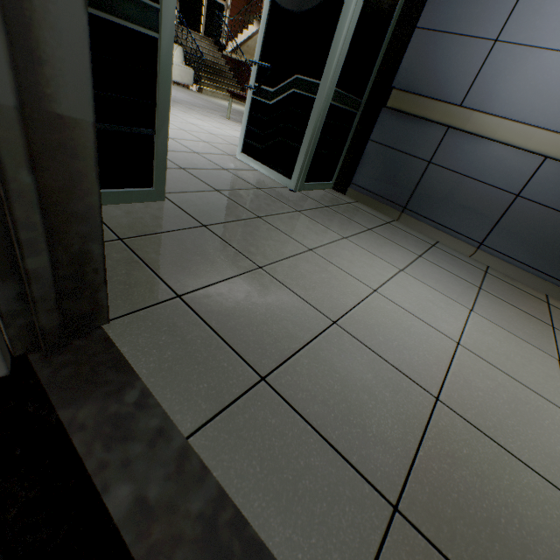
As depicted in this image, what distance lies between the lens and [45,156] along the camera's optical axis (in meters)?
0.60

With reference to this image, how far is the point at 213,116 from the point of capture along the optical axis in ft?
19.3

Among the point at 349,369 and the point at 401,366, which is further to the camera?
the point at 401,366

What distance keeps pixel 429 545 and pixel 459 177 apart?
9.61 feet

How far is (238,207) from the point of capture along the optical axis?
2.15 meters

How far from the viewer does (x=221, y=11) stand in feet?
44.9

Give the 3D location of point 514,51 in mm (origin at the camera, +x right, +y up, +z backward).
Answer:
(1882, 1840, -2252)

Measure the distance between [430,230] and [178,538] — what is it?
317cm

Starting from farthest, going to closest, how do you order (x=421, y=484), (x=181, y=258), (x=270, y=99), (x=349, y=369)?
1. (x=270, y=99)
2. (x=181, y=258)
3. (x=349, y=369)
4. (x=421, y=484)

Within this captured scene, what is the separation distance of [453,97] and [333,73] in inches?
44.7

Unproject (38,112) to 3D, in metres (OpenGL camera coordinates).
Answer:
(-0.48, 0.33, -0.55)

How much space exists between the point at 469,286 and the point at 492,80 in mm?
1791

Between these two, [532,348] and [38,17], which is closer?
[38,17]

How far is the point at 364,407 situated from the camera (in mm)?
978

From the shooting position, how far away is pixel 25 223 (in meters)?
0.61

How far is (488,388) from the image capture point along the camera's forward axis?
4.08 ft

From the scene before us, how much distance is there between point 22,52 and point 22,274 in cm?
47

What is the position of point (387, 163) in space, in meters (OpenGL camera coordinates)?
(1.18, 1.28, -3.07)

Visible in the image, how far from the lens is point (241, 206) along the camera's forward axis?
7.22 feet

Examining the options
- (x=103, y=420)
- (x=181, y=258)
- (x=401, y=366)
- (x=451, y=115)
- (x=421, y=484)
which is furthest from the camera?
(x=451, y=115)

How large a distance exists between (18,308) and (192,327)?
49 centimetres

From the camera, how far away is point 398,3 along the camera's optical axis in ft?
8.48

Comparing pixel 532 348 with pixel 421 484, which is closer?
pixel 421 484
